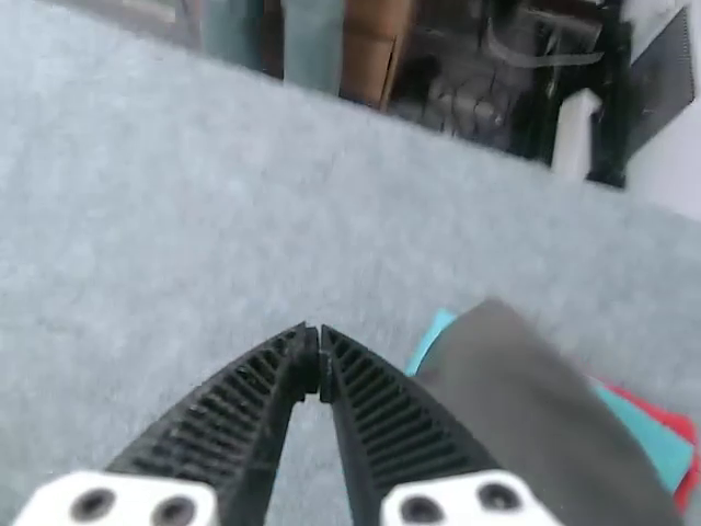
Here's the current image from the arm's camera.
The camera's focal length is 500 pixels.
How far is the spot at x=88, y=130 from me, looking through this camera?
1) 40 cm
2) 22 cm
1) 40 cm
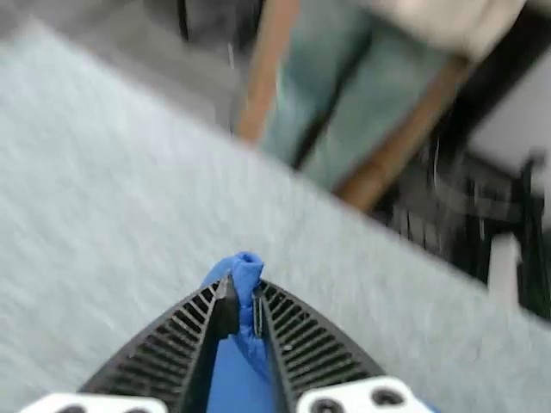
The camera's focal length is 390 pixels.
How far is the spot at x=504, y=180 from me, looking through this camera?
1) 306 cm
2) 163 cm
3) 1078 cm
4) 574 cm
2) 163 cm
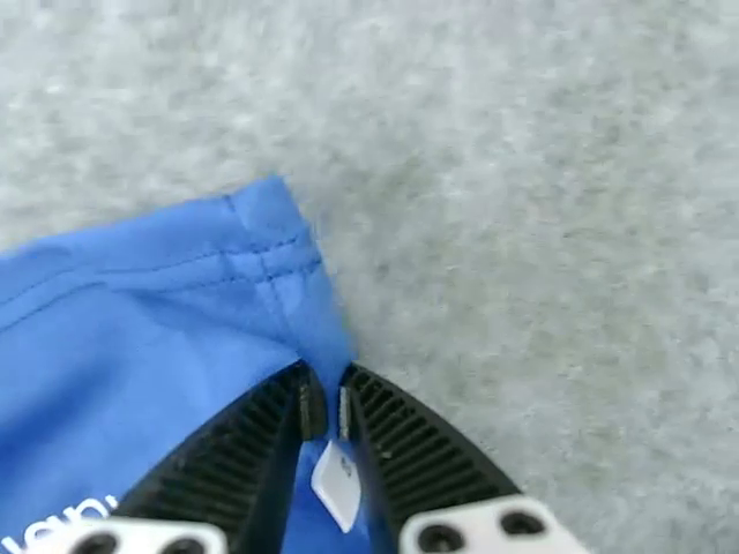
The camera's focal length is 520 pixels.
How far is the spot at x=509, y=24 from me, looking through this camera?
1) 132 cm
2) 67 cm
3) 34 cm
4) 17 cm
4) 17 cm
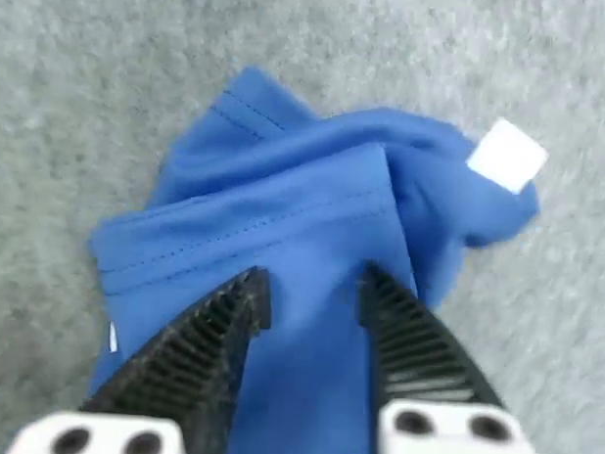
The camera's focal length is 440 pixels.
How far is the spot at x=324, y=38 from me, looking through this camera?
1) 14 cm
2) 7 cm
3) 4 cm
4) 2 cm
1) 14 cm
